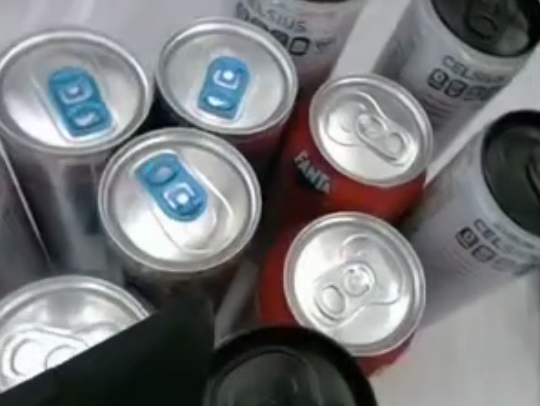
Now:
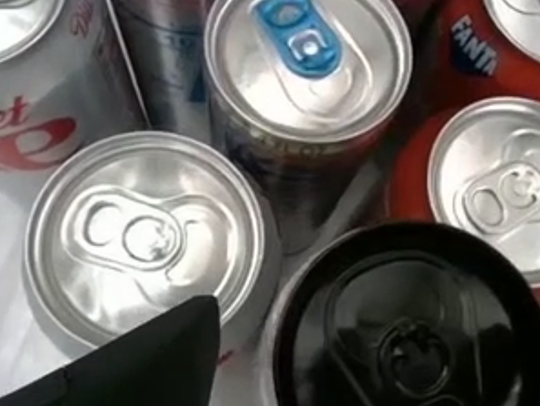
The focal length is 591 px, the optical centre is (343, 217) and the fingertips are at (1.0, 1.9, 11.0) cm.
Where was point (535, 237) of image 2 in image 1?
[372, 316]
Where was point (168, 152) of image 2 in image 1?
[74, 290]
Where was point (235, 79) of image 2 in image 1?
[125, 229]
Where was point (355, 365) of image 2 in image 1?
out of view
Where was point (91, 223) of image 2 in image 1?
[16, 357]
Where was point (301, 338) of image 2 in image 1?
out of view
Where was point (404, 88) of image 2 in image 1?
[257, 219]
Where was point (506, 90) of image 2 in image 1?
[339, 204]
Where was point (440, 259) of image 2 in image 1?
[292, 349]
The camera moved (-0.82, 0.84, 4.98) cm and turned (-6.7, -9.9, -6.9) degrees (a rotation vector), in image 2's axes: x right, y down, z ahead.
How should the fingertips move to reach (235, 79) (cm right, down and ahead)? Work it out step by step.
Same point in image 1: (125, 229)
Lens distortion: small
With the camera's turn undone = (125, 229) rotated by (6.7, 9.9, 6.9) degrees = (238, 141)
Disparity in y = 141 - 79 = 62 px
Pixels from centre = 141 - 217 = -76 px
Depth = (focal length * move down - pixels from centre * move ahead) / disparity = (591 * 0.84 - (-76) * 4.98) / 62 = (496.44 - (-378.48)) / 62 = 874.92 / 62 = 14.1 cm
Right of the camera = (x - centre x) * depth / focal length = (235 - 343) * 14.1 / 591 = -2.6 cm
Down from the camera = (y - centre y) * depth / focal length = (79 - 217) * 14.1 / 591 = -3.3 cm
Offset = (right, down, depth) - fingertips = (-2.6, -3.3, 14.1) - (1.0, 1.9, 11.0) = (-3.6, -5.2, 3.1) cm
Would closing now pinch that exact spot? no
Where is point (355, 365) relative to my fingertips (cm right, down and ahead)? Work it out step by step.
Same point in image 1: out of view, so can't triangulate
Depth ≈ 10.9 cm
Right of the camera = (x - centre x) * depth / focal length = (355 - 343) * 10.9 / 591 = 0.2 cm
Down from the camera = (y - centre y) * depth / focal length = (365 - 217) * 10.9 / 591 = 2.7 cm
Offset = (right, down, depth) - fingertips = (0.2, 2.7, 10.9) - (1.0, 1.9, 11.0) = (-0.8, 0.8, -0.1) cm
Would closing now pinch that exact spot? yes
